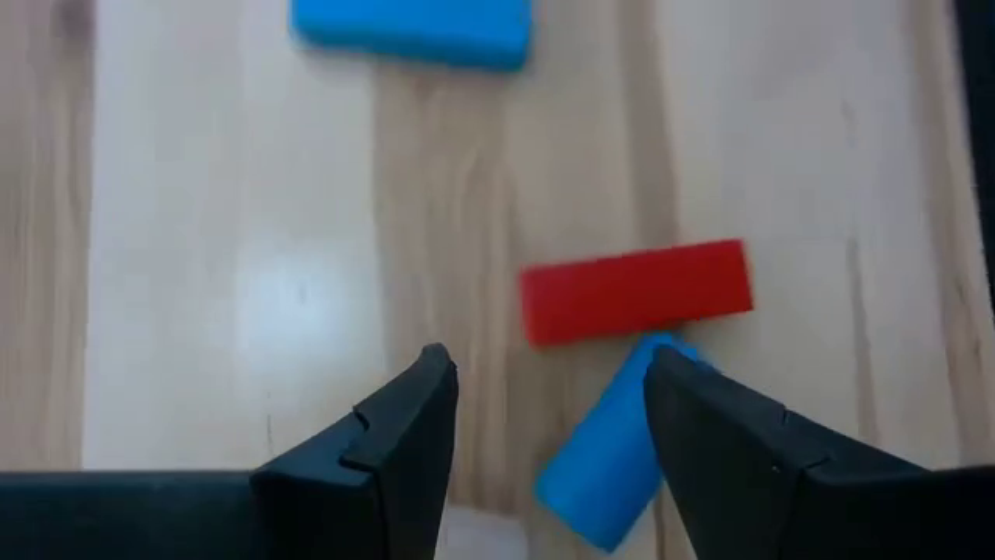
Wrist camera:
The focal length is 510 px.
With fingers that open to 5 cm, is the red block at column 647, row 290 narrow enough for the gripper to close around it? Write 1 for yes and 0 for no.

1

Keeping the camera still, which direction would the red block at column 647, row 290 have to move to be centred left-to-right in the image? Answer left or right.

Left

Vertical direction only, in the image: which way is the blue cylinder at column 602, row 476 from the red block at column 647, row 290, up or down?

Down

